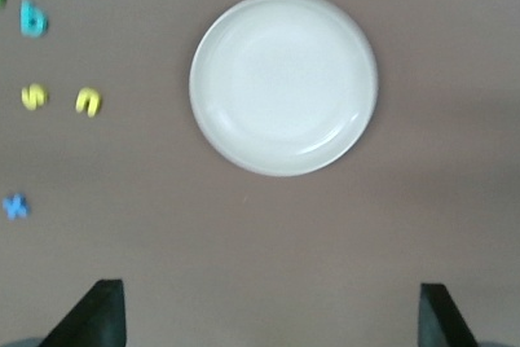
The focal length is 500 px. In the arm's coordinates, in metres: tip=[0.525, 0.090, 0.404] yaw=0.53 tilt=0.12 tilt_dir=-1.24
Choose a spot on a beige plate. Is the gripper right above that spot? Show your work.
Beige plate: at (282, 83)
Going straight down, the gripper lands at: (304, 80)
Error right in the picture: about -0.024 m
Error up in the picture: about -0.003 m
Picture right, in the arm's axes = (cos(yaw), sin(yaw)) = (cos(0.53), sin(0.53)) = (0.863, 0.506)
Picture up, in the arm's axes = (-sin(yaw), cos(yaw)) = (-0.506, 0.863)
Move = error right * picture right + error up * picture up = -0.024 * (0.863, 0.506) + (-0.003) * (-0.506, 0.863) = (-0.019, -0.015) m
Target = tip + move = (0.525, 0.090) + (-0.019, -0.015) = (0.506, 0.075) m
Distance to move = sqrt((-0.019)^2 + (-0.015)^2) = 0.024 m
Lined up (within 0.02 m)? 0.024 >= 0.02, so no
